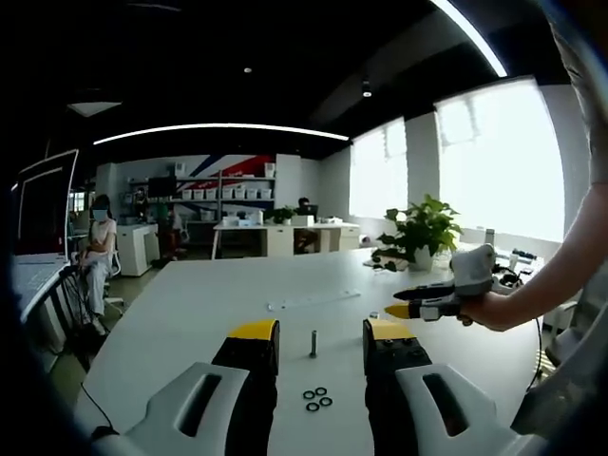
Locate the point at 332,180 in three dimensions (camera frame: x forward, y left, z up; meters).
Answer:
(4.921, -0.401, 1.254)

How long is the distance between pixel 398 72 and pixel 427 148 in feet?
4.08

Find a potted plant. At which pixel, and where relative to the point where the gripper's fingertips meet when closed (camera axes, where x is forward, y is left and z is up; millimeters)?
(418, 233), offset (658, -438, 40)

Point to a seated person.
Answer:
(98, 252)

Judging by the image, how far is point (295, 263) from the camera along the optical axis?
0.96 m

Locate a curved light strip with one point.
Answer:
[218, 125]

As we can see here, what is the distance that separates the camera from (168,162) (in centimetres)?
371.6

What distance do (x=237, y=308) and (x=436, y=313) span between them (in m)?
0.47

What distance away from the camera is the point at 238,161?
14.672ft

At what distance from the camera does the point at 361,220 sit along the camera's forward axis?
3.93 m

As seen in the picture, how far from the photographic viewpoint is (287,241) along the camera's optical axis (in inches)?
117.55

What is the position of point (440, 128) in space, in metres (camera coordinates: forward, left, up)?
(2.186, -1.762, 1.459)

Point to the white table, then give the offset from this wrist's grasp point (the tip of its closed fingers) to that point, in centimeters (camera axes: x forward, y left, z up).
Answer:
(199, 304), offset (34.5, 33.0, -15.8)

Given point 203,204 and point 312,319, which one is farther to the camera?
point 203,204

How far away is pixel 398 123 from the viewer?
2989mm

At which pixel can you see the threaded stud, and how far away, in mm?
[313, 344], 315 mm

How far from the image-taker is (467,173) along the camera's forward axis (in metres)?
1.87

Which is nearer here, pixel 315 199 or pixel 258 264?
pixel 258 264

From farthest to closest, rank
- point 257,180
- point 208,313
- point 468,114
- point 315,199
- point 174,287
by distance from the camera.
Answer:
1. point 315,199
2. point 257,180
3. point 468,114
4. point 174,287
5. point 208,313

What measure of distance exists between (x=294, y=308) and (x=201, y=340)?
0.26m

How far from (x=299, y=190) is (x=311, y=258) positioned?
417.4 cm

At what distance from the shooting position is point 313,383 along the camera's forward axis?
247mm
